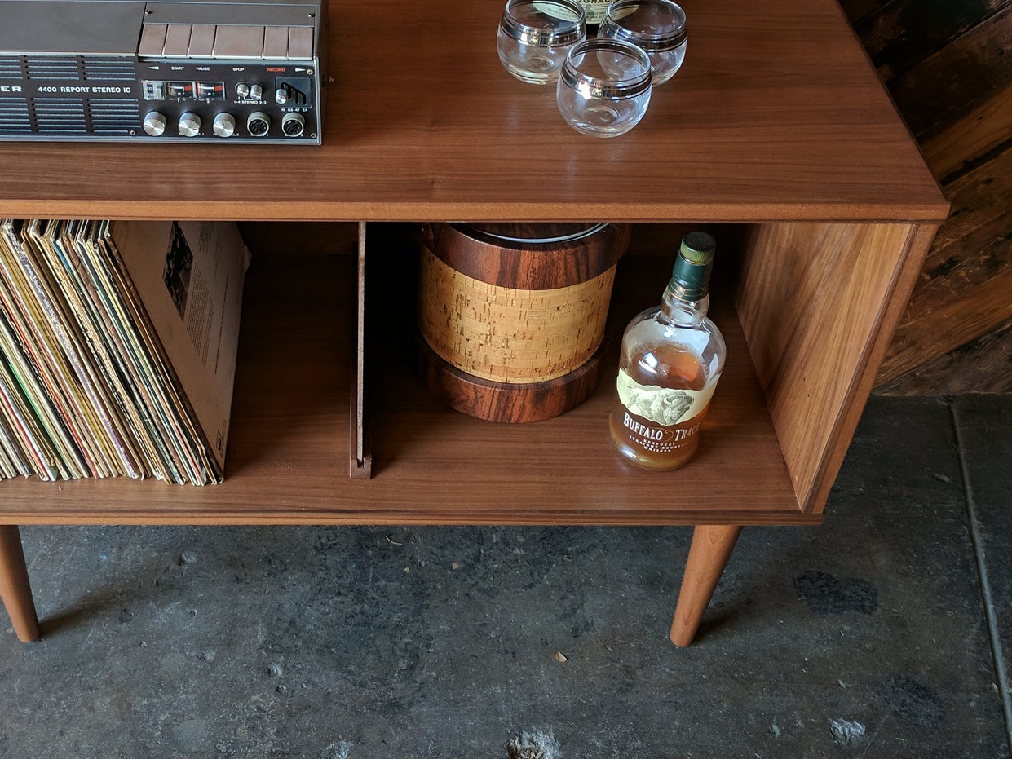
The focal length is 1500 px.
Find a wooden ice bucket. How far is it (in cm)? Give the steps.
Location: (515, 314)
Opposite edges: (448, 404), (582, 225)
Apparent size = sqrt((582 - 448)^2 + (404 - 225)^2) = 224 px
Physical size: about 19.9 cm
Depth = focal length * physical size / apparent size = 1500 * 19.9 / 224 = 133.3 cm
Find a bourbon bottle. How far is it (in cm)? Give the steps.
Location: (669, 368)
Opposite edges: (645, 467), (702, 234)
Apparent size = sqrt((702 - 645)^2 + (467 - 234)^2) = 240 px
Physical size: about 21.4 cm
Depth = focal length * physical size / apparent size = 1500 * 21.4 / 240 = 133.7 cm
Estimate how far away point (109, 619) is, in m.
1.549
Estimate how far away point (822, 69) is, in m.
1.232
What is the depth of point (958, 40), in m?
1.443
